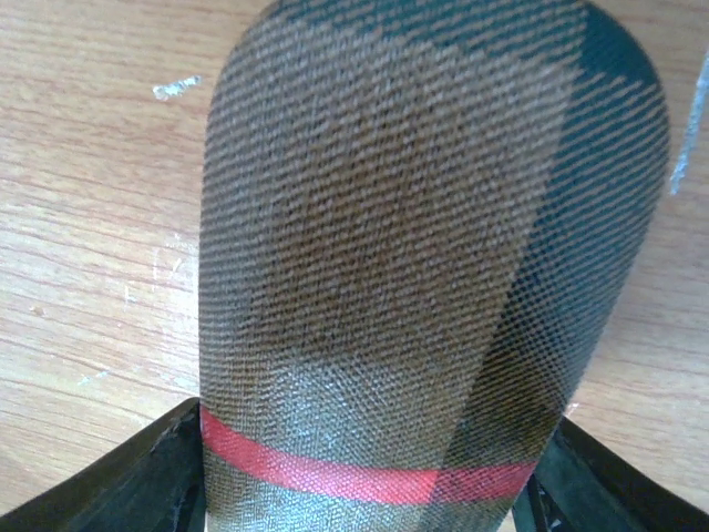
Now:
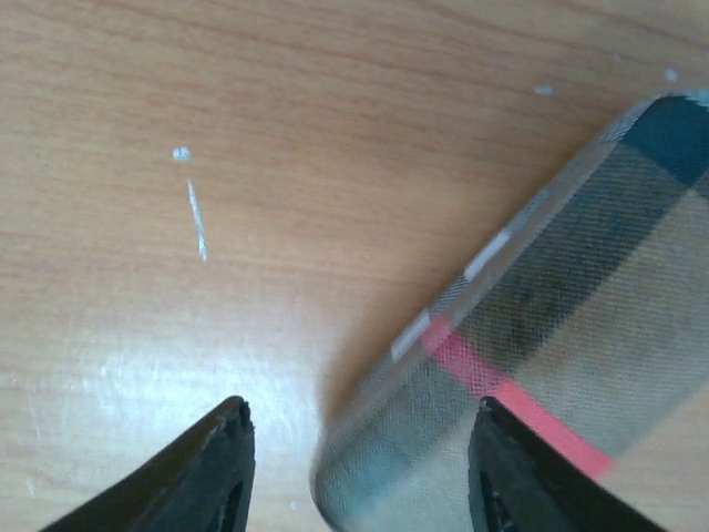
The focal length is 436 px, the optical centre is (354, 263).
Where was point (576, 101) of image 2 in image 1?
out of view
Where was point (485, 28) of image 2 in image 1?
out of view
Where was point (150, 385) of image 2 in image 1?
hidden
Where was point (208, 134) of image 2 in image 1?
out of view
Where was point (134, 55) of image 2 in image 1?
out of view
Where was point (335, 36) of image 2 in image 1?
out of view
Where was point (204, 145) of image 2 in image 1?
out of view
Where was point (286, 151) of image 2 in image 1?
out of view
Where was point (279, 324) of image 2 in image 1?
out of view
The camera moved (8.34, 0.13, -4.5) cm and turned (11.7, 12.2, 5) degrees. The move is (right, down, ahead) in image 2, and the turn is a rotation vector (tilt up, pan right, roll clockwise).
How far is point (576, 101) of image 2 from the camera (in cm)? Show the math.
In image 1: out of view, so can't triangulate
Depth by eye ≈ 12.1 cm
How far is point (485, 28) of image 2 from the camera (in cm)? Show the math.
In image 1: out of view, so can't triangulate
Depth by eye ≈ 11.4 cm
